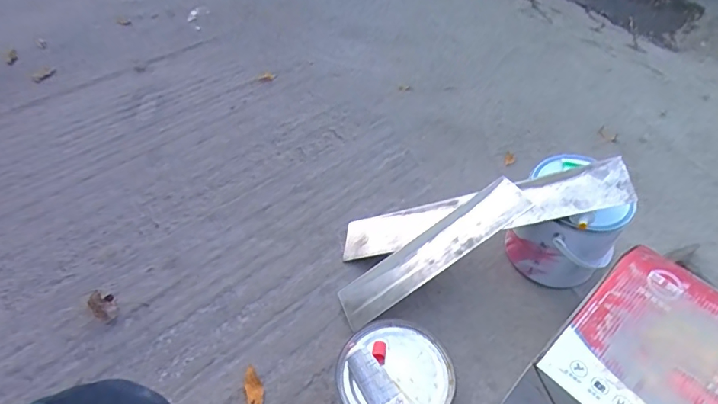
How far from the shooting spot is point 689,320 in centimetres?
55.8

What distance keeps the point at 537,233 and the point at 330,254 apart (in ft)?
1.17

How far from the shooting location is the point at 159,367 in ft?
2.29

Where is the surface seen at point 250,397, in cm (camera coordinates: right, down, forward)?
(-15.8, 28.5, 66.5)

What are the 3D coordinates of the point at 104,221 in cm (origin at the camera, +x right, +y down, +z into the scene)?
(-48.8, 3.7, 87.5)

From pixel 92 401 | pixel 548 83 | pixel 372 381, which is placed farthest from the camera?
pixel 548 83

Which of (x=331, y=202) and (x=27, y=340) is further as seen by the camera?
(x=331, y=202)

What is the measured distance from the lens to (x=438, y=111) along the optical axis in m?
1.14

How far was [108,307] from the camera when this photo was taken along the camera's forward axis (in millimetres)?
744

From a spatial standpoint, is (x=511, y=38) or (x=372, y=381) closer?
(x=372, y=381)

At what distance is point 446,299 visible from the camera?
2.524 ft

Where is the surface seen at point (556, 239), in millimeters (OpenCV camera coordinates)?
(303, 58, 702)

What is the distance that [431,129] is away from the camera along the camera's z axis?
1094 millimetres

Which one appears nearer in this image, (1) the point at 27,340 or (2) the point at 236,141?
(1) the point at 27,340

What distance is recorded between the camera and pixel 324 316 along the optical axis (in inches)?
29.73

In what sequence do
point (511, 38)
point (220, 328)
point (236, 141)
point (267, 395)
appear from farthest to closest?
point (511, 38), point (236, 141), point (220, 328), point (267, 395)

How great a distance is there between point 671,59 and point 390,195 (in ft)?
3.31

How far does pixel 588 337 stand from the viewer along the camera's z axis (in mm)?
539

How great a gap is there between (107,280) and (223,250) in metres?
0.20

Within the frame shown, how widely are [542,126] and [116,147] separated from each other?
99.7cm

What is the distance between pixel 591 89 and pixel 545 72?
13.0cm

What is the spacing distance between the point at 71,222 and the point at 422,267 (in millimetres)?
680

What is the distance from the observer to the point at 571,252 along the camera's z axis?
28.15 inches
